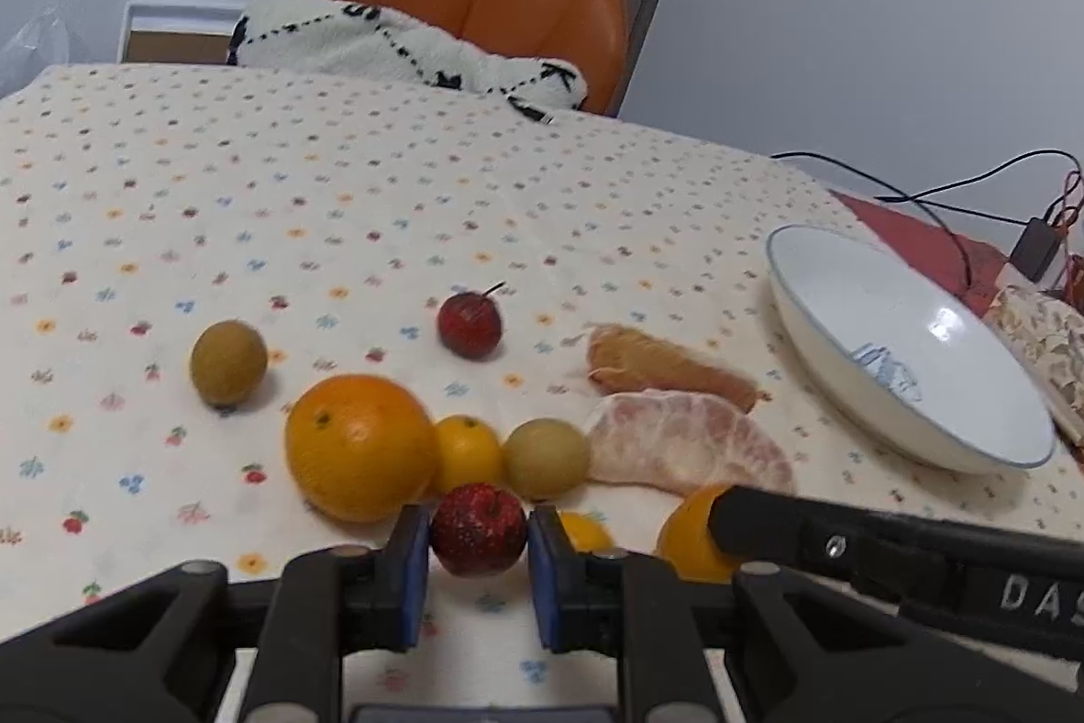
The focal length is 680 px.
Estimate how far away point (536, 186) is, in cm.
41.8
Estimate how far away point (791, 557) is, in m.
0.13
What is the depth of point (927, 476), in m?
0.29
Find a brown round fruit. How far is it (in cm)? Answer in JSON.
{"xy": [546, 457], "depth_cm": 20.8}
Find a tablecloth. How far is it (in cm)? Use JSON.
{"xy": [124, 226], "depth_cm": 27.6}
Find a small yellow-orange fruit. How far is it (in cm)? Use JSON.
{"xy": [468, 452], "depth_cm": 20.0}
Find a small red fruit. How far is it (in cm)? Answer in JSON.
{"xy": [479, 530], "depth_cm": 14.8}
